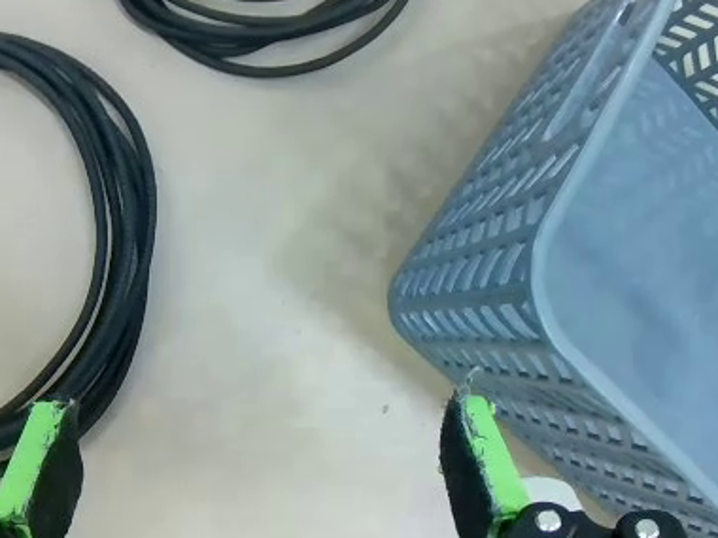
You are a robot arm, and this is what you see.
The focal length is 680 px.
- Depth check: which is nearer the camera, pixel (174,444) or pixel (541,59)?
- pixel (174,444)
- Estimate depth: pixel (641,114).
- ~32.4 cm
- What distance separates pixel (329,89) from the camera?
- ~27.6 cm
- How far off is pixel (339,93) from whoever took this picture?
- ~27.7 cm
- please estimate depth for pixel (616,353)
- ~30.6 cm
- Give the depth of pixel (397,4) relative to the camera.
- ~27.9 cm
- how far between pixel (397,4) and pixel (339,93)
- ~4.8 cm
